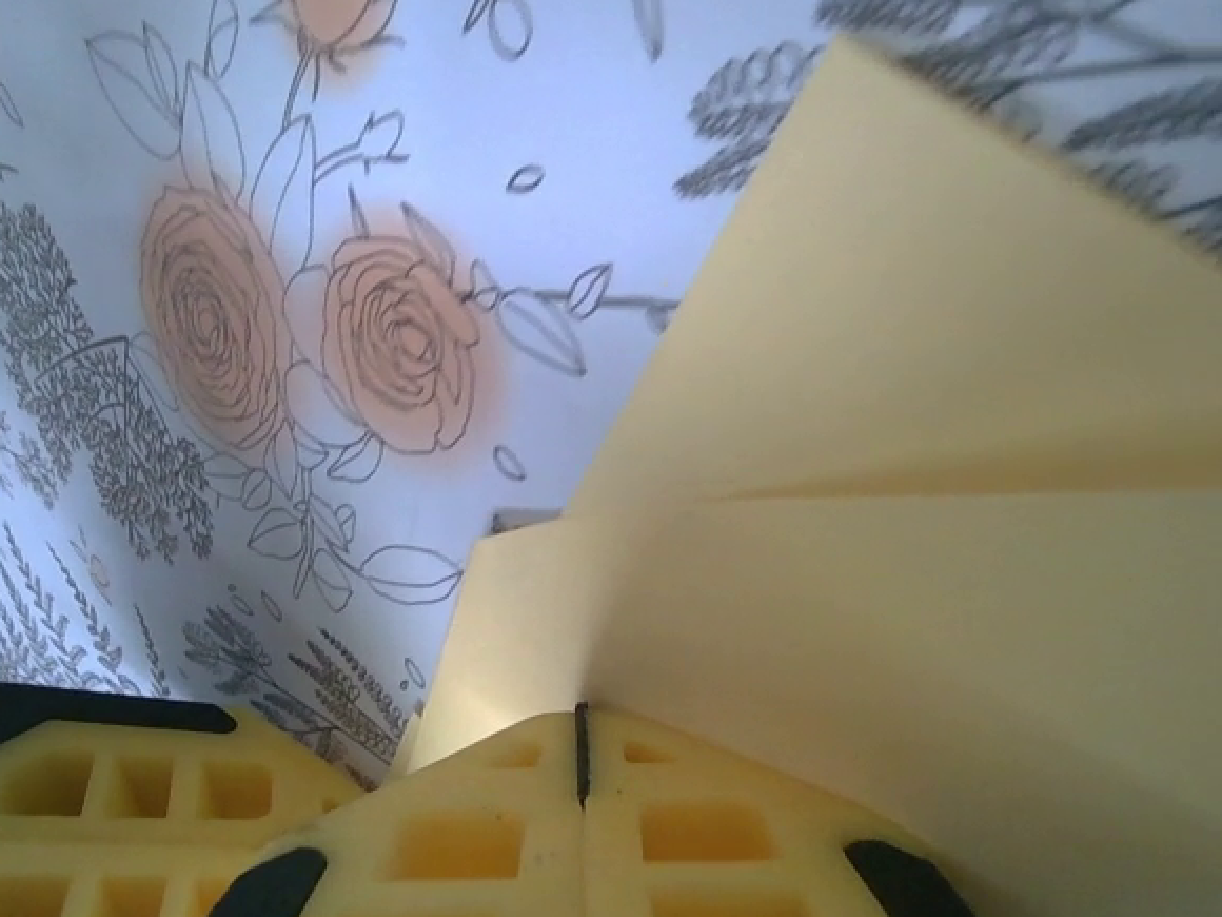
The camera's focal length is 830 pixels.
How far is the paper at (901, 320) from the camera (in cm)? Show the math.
Real size ≈ 3.1 cm
Opposite edges: (891, 66), (908, 491)
Apparent size = √((908 − 891)² + (491 − 66)²) = 425 px
Depth = focal length × real size / apparent size = 830 × 3.1 / 425 = 6.1 cm
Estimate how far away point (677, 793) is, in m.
0.071
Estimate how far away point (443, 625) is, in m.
0.106
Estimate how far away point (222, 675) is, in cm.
15.5
